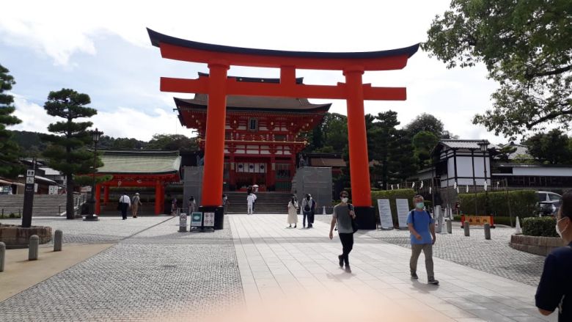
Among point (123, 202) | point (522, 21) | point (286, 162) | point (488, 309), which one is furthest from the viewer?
point (286, 162)

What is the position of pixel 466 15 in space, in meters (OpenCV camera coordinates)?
(4.18, -3.38, 9.13)

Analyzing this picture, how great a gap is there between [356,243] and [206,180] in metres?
6.27

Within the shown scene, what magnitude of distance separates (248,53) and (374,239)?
8.22 m

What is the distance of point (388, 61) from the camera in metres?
16.0

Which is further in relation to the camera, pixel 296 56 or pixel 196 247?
pixel 296 56

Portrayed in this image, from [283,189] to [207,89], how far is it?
20074mm

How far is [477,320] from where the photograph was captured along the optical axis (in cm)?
459

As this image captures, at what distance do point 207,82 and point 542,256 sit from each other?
12.0m

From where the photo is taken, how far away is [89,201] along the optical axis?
22.2 metres

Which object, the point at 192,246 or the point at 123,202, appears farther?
the point at 123,202

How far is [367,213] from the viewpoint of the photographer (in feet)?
51.6

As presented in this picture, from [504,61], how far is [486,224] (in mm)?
5240

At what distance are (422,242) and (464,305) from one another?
158 cm

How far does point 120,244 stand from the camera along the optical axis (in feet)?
37.1

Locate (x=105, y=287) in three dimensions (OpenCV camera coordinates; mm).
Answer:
(-2899, 2023, 6301)

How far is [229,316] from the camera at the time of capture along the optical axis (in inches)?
185

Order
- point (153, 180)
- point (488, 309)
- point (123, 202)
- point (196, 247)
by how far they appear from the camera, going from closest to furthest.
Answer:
1. point (488, 309)
2. point (196, 247)
3. point (123, 202)
4. point (153, 180)

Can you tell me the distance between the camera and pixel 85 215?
74.8 ft

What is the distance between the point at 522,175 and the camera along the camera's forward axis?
3562 centimetres

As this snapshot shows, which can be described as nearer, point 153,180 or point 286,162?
point 153,180

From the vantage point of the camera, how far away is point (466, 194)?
22.3 m

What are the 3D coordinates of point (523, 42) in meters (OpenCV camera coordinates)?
(5.14, -2.57, 8.49)
